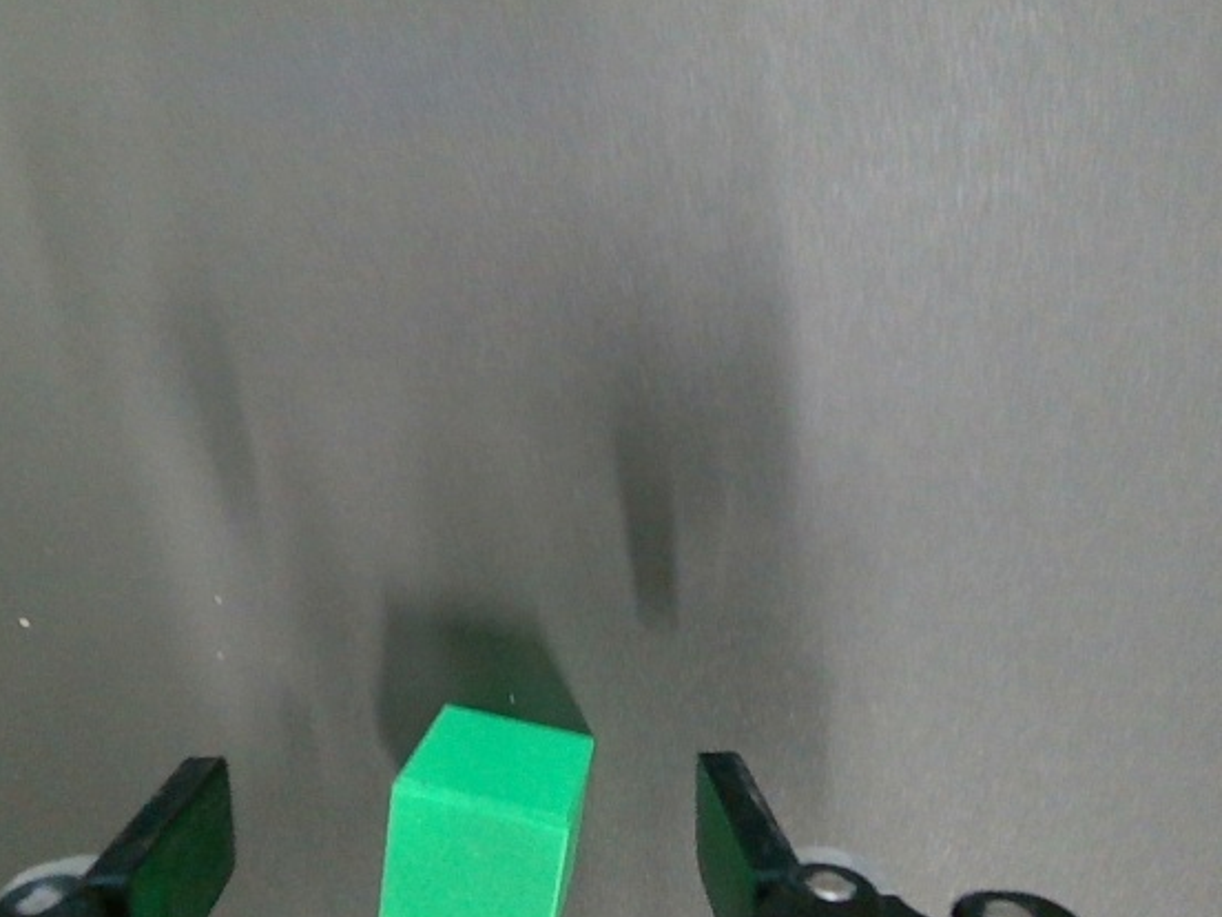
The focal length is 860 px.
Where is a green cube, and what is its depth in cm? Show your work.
Pixel: (485, 842)
Edges: (389, 819), (572, 860)
Apparent size = √((572 - 389)² + (860 - 819)²) = 188 px
Actual size ≈ 3.5 cm
Depth = focal length × actual size / apparent size = 860 × 3.5 / 188 = 16.0 cm
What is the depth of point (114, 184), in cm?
18.5
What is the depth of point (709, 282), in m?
0.165
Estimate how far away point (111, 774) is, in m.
0.217
